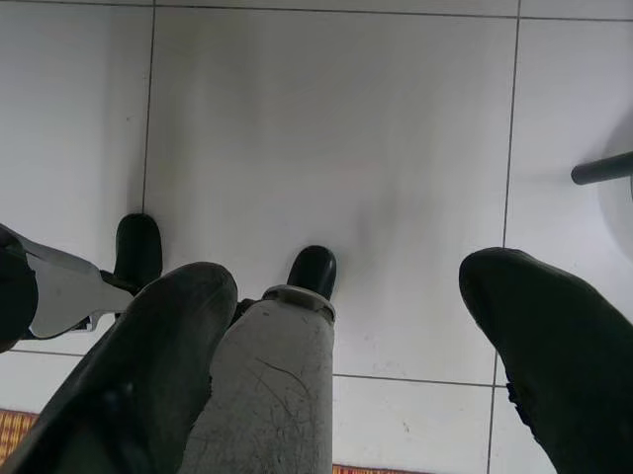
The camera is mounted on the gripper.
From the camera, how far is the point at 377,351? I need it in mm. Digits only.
606

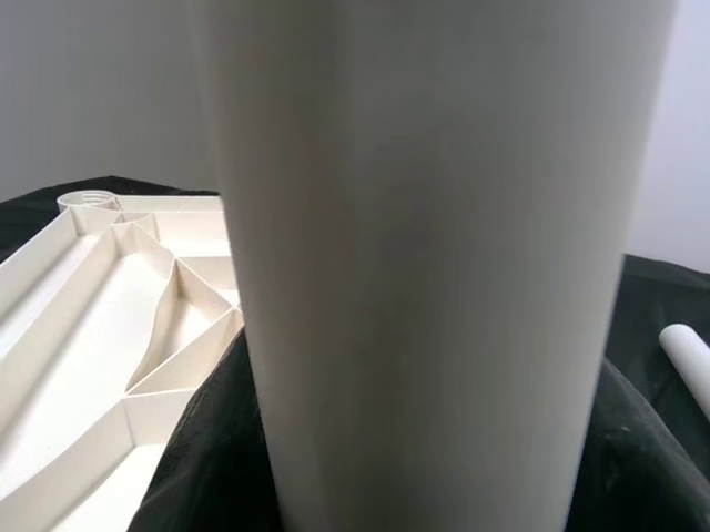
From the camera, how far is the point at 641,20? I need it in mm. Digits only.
47

